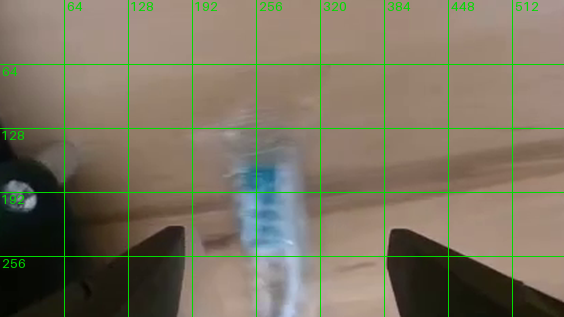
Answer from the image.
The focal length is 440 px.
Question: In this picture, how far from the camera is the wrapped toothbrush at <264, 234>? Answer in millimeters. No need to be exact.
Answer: about 151mm

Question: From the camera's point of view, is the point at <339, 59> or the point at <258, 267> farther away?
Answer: the point at <258, 267>

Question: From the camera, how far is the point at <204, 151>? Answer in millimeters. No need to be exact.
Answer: about 141mm

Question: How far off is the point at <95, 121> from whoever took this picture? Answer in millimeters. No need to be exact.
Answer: about 137mm

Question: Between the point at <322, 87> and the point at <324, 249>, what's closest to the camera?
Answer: the point at <322, 87>

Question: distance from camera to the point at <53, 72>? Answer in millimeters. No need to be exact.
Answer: about 130mm

